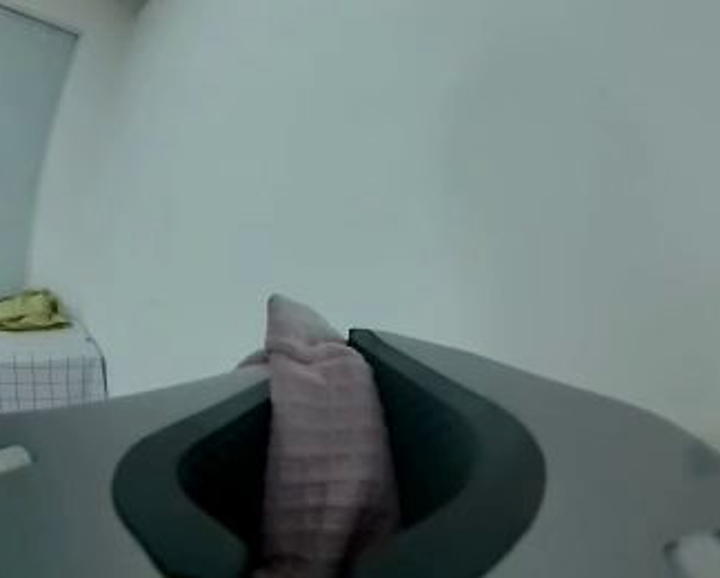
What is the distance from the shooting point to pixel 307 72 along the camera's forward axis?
51.4 centimetres

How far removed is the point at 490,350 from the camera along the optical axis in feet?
1.267

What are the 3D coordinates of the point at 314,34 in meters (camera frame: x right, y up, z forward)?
(-0.084, 0.468, 0.501)

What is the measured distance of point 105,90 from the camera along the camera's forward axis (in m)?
1.291

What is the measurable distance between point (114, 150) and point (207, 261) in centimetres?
100.7

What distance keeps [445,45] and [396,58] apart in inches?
3.10

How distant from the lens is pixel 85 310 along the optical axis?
134.8cm

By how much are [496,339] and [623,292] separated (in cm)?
14.3

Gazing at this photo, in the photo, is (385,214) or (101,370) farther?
(101,370)

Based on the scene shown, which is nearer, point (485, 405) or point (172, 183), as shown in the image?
point (485, 405)

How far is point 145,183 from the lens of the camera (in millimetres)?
932

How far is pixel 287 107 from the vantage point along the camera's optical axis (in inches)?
21.50

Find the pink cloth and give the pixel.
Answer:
[312,481]

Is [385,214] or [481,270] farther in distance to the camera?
[385,214]

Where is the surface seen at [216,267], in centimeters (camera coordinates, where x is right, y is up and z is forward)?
(-30.2, 3.5, 68.4)

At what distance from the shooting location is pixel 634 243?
0.290m

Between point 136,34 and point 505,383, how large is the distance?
206.4 centimetres

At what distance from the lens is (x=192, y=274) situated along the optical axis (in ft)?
2.447
